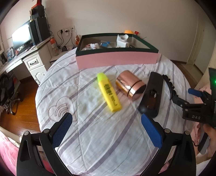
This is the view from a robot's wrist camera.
1. Which of the pink box at pixel column 116, row 59 and the white carton at pixel column 122, row 43 is the camera farther from?
A. the pink box
B. the white carton
B.
2. How long would a straight line from the white carton at pixel column 122, row 43 to the rose-gold can at pixel column 130, row 85 be?
A. 64 mm
B. 98 mm
C. 232 mm
D. 151 mm
C.
3. How wide should I open the fingers to get around the yellow highlighter-shaped bottle at pixel column 109, row 93?
A. 26 mm
B. 16 mm
A.
